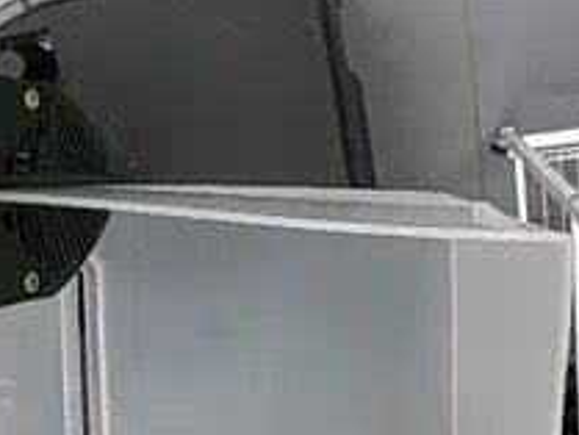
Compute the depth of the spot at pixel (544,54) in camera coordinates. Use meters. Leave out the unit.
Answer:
0.895
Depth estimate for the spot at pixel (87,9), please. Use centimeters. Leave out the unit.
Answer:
66.0
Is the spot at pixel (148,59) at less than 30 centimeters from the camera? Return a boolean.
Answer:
False
